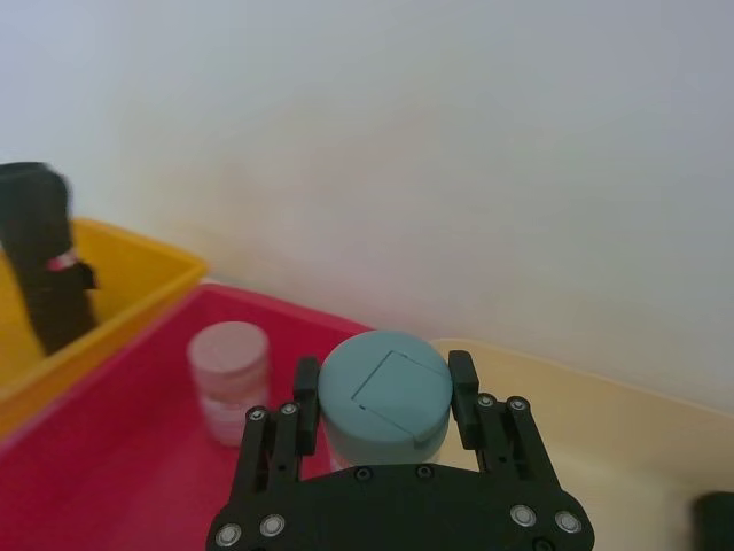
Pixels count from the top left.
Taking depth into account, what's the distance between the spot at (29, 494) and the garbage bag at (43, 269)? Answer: about 16 centimeters
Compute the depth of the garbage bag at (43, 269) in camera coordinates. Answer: about 34 centimeters
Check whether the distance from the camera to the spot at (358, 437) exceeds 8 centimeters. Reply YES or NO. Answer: YES
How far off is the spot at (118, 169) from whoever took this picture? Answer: about 50 centimeters
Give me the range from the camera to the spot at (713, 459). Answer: about 30 centimeters
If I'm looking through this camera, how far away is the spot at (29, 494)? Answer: about 26 centimeters
